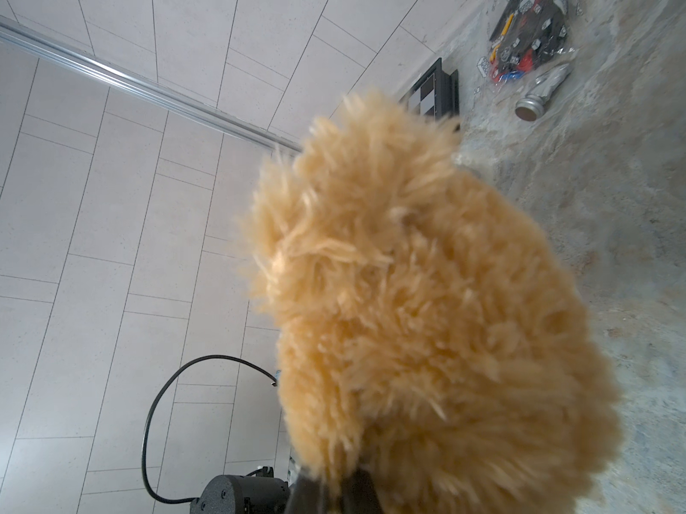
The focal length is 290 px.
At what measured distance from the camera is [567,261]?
0.960 feet

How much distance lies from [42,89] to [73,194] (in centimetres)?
22.4

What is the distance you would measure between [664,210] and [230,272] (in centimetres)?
73.0

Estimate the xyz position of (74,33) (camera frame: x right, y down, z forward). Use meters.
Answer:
(-0.553, -0.430, 0.594)

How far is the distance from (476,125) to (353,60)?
30.8 centimetres

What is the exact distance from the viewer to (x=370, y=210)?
0.071 meters

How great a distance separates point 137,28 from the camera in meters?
0.576

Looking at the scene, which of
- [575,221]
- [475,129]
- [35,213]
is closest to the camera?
[575,221]

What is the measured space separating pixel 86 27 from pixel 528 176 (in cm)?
83.4

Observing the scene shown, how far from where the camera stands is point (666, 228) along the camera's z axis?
24.3cm

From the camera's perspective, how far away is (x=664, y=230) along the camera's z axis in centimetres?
24.4

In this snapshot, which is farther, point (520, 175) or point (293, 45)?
point (293, 45)

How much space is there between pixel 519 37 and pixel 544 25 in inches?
1.12

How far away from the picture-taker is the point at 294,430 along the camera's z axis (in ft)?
0.230

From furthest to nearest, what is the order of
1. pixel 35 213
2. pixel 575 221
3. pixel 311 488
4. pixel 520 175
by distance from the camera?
pixel 35 213
pixel 520 175
pixel 575 221
pixel 311 488

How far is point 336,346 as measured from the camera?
0.070m

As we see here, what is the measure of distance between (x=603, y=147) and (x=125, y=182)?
835mm

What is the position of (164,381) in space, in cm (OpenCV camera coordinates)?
(-40.4, 26.3, 61.4)

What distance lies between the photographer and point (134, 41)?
0.602 m

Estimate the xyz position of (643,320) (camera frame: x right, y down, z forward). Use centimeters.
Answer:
(23.5, 4.8, 23.9)

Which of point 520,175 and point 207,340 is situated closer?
point 520,175

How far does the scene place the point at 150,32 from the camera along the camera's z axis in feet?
1.916

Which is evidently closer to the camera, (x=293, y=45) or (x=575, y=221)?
(x=575, y=221)
